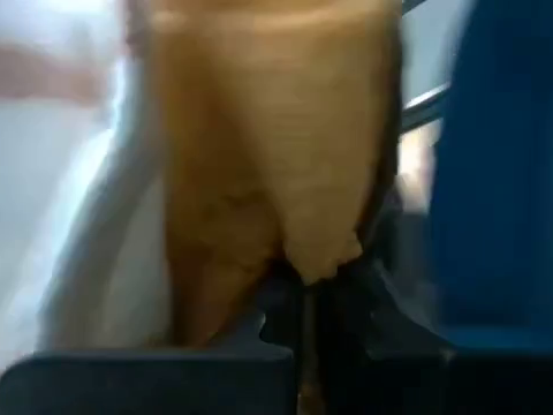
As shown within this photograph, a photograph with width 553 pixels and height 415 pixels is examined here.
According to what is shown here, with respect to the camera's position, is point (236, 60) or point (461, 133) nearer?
point (236, 60)

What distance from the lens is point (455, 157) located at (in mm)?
273

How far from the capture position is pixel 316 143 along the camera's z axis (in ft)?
0.266

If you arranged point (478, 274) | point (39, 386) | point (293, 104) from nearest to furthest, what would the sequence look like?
point (39, 386), point (293, 104), point (478, 274)

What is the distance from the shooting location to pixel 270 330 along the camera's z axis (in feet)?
0.204

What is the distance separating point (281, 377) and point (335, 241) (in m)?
0.054

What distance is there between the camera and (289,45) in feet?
0.258

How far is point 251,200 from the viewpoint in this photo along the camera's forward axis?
8.7 centimetres

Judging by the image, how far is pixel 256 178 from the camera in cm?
8.5

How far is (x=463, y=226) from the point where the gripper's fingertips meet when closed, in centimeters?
19.7

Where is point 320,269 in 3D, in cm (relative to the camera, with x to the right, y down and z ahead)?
(1.0, 1.4, 8.7)

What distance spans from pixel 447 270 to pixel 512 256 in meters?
0.054

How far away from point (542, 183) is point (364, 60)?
279 mm

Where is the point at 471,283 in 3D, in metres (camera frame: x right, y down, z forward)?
(0.132, 0.051, 0.253)

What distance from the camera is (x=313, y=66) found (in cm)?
7.9

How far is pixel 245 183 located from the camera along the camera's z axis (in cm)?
8.6

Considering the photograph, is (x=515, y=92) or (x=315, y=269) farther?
(x=515, y=92)

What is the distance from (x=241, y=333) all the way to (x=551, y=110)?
1.125 ft

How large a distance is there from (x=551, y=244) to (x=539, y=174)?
0.055 metres

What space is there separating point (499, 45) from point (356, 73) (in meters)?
0.271

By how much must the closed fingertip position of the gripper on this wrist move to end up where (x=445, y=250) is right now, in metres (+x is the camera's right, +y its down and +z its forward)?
(0.107, 0.011, 0.147)

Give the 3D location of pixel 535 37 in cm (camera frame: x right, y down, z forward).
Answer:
(19.6, -12.9, 28.3)

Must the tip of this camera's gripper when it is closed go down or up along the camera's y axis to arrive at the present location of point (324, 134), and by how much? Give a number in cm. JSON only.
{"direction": "up", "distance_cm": 3.4}

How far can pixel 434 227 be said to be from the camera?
0.851ft

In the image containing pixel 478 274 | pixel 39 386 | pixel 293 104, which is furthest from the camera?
pixel 478 274

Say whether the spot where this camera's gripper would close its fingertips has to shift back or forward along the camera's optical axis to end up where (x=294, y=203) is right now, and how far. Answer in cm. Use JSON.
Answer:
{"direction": "back", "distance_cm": 2.6}

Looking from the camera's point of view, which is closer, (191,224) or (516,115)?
(191,224)
